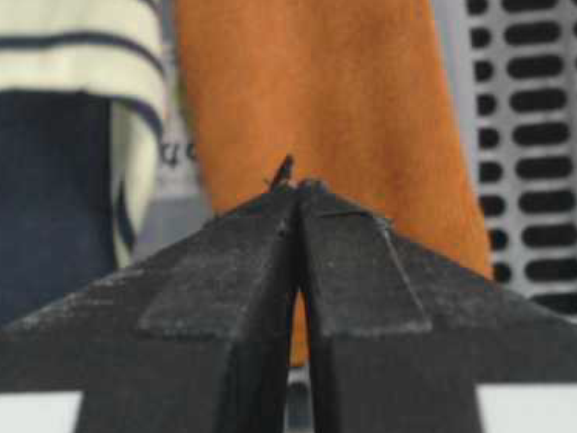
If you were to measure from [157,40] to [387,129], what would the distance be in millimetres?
78

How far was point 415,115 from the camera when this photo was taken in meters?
0.312

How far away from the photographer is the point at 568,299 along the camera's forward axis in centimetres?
41.8

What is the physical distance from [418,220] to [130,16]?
0.361 ft

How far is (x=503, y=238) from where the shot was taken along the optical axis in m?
0.416

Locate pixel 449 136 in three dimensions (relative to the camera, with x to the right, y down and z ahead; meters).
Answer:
(0.051, -0.025, 0.313)

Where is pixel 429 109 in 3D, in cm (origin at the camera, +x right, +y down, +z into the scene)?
(4.5, -3.4, 31.1)

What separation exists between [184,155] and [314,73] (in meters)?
0.053

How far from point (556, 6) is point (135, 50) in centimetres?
20.1

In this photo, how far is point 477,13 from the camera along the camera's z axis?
41.6cm

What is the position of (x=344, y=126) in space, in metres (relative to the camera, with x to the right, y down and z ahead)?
(0.018, -0.029, 0.317)

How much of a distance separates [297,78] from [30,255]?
10.1 cm

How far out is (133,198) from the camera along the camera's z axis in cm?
30.9

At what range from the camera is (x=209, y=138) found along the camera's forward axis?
321mm

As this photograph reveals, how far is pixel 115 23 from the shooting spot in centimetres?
28.8

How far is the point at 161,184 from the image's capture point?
0.334 meters

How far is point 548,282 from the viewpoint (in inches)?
16.44
